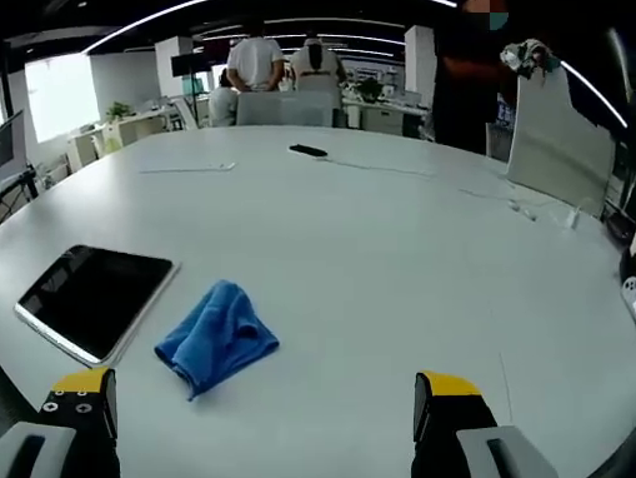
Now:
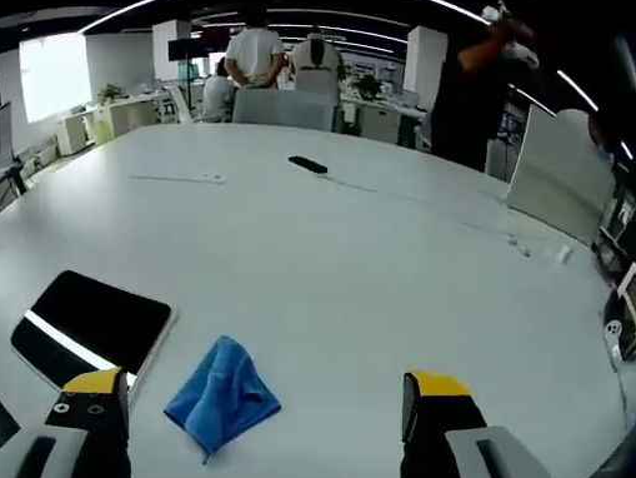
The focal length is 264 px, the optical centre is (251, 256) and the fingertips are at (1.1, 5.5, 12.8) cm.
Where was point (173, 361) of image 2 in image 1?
[169, 305]
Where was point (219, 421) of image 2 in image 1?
[210, 352]
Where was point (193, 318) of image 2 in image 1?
[195, 270]
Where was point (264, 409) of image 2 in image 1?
[260, 346]
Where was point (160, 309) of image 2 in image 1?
[161, 264]
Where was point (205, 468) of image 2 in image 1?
[193, 406]
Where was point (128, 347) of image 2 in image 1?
[127, 297]
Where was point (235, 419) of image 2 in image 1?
[228, 355]
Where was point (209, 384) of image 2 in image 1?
[202, 317]
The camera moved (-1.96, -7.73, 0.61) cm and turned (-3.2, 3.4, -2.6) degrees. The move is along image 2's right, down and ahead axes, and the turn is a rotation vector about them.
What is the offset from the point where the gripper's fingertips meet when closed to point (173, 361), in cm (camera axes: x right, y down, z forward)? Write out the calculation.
In image 1: (169, 305)
Lens distortion: too large to triangulate
Depth by eye: about 25.4 cm
Right of the camera: about -8.3 cm
Down from the camera: about 11.0 cm
Offset = (right, down, depth) - fingertips = (-8.3, 11.0, 25.4) - (1.1, 5.5, 12.8) = (-9.4, 5.5, 12.6) cm
Would the fingertips close on that exact spot? no
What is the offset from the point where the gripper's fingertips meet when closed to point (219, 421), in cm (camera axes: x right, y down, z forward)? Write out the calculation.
In image 1: (210, 352)
Lens distortion: too large to triangulate
Depth by eye: about 19.1 cm
Right of the camera: about -2.8 cm
Down from the camera: about 14.0 cm
Offset = (right, down, depth) - fingertips = (-2.8, 14.0, 19.1) - (1.1, 5.5, 12.8) = (-3.9, 8.5, 6.3) cm
Would the fingertips close on that exact spot? no
